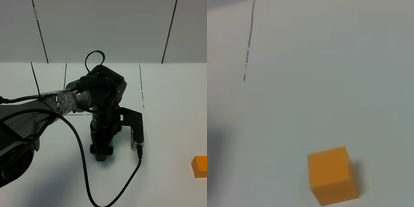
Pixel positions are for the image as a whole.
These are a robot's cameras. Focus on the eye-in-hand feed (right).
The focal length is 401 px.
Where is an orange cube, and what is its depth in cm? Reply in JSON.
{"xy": [332, 176], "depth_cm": 38.1}
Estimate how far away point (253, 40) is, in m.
0.627
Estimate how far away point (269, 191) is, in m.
0.434
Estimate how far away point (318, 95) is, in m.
0.518
